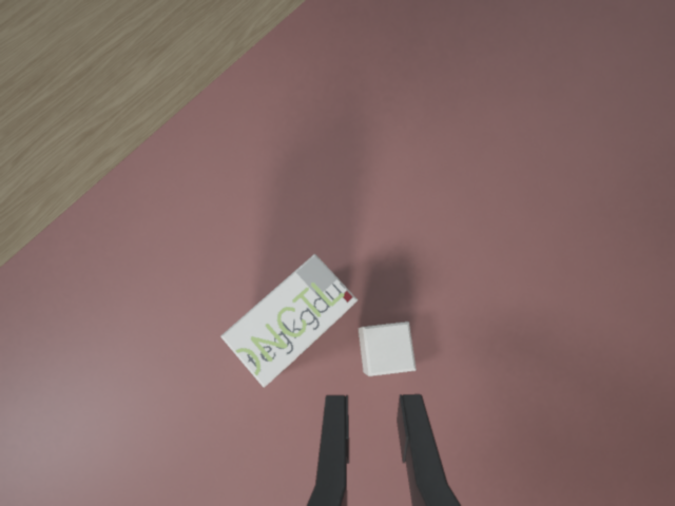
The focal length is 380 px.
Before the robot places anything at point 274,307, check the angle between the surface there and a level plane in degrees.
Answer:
0
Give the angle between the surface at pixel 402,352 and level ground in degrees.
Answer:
0
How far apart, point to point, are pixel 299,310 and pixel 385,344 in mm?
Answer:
67
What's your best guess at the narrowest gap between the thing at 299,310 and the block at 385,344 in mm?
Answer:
13
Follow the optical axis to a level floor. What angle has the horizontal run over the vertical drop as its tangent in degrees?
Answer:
14
